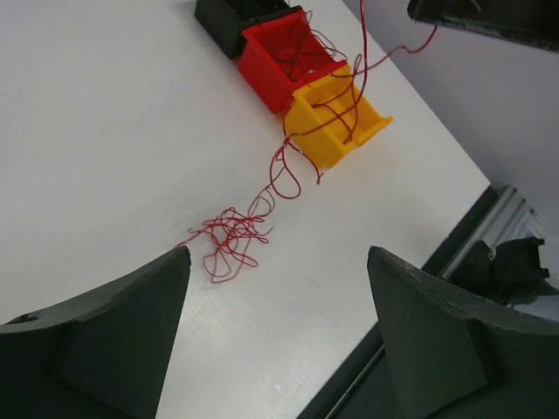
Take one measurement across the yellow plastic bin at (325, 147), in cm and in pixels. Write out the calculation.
Real span: about 12.0 cm
Opposite edges: (307, 84), (357, 147)
Span in the image = sqrt((357 - 307)^2 + (147 - 84)^2) = 80 px
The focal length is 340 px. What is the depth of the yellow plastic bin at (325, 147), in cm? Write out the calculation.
Depth = focal length * real span / span in the image = 340 * 12.0 / 80 = 51.0 cm
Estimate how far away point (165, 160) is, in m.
0.47
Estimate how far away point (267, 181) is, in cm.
52.1
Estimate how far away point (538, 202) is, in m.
0.75
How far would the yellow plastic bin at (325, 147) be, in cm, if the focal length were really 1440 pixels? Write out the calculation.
Depth = focal length * real span / span in the image = 1440 * 12.0 / 80 = 216.0 cm
